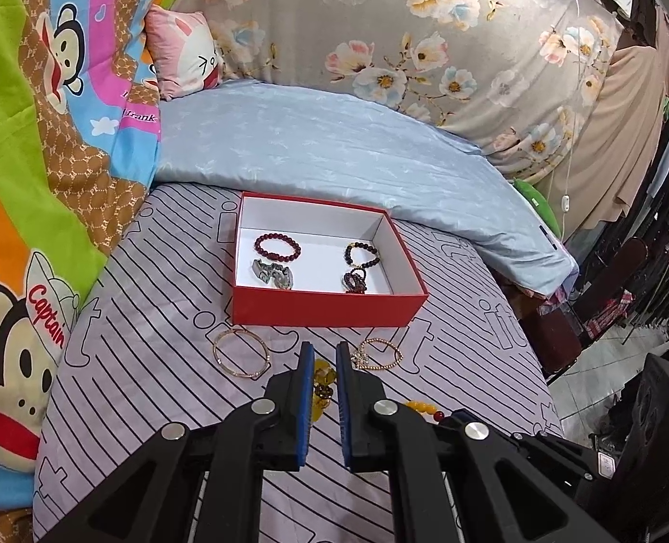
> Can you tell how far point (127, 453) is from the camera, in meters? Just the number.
0.179
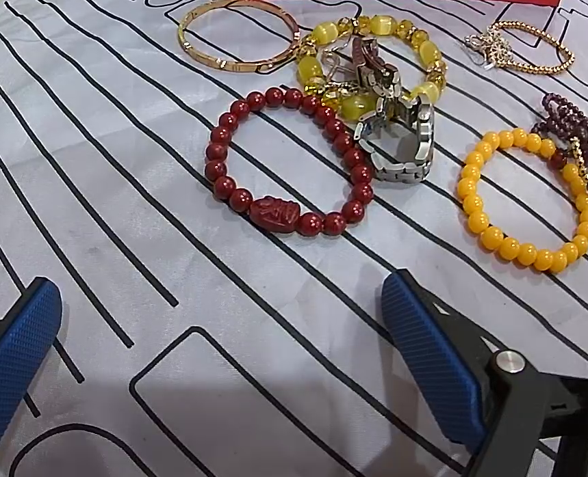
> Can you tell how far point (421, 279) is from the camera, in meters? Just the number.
0.131
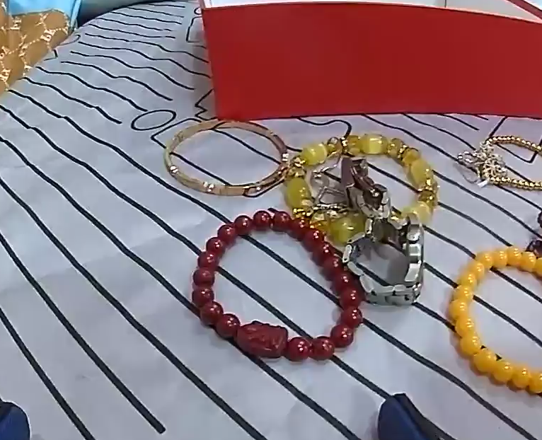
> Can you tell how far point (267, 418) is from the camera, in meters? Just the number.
0.118
